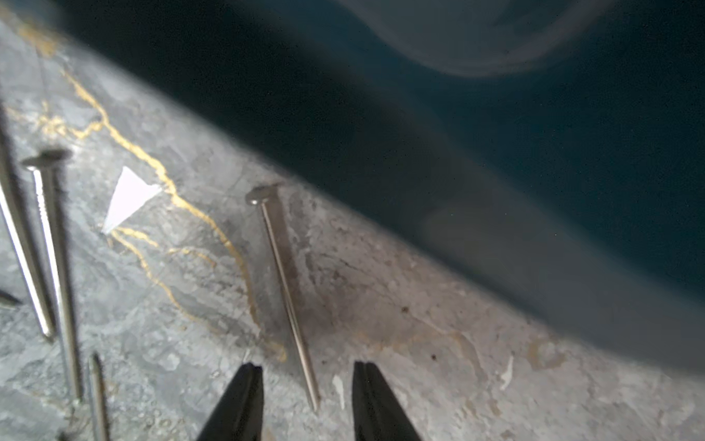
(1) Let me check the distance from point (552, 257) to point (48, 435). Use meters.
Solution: 0.163 m
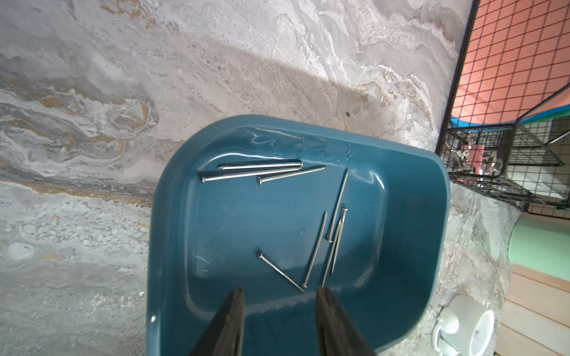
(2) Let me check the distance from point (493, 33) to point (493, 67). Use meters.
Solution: 0.044 m
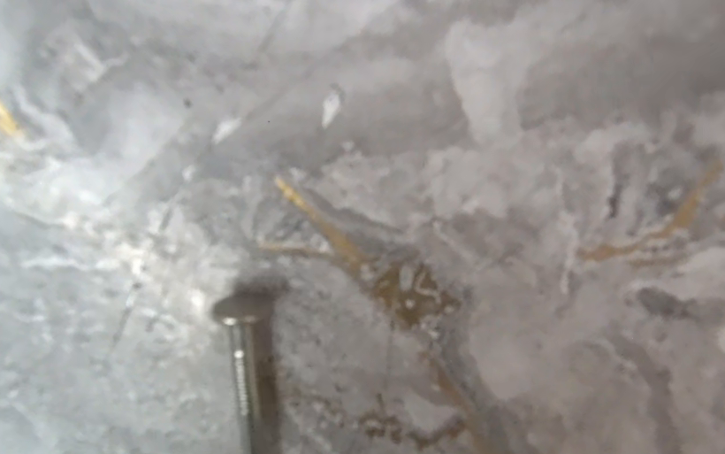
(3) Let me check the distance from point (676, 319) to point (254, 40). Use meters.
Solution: 0.061 m
